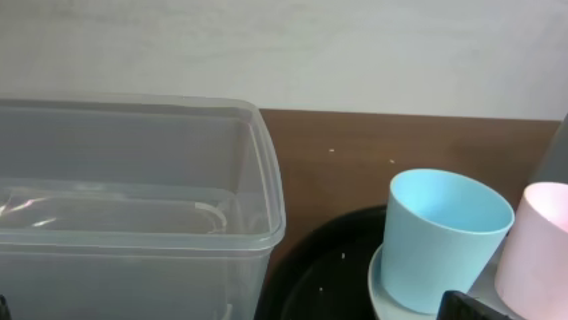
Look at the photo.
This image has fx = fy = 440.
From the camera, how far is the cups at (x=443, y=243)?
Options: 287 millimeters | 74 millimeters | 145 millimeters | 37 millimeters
287 millimeters
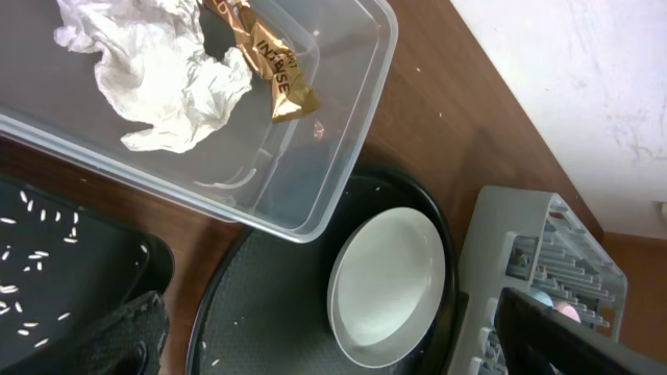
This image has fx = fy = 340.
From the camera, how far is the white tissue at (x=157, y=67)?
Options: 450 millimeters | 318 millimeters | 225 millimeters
225 millimeters
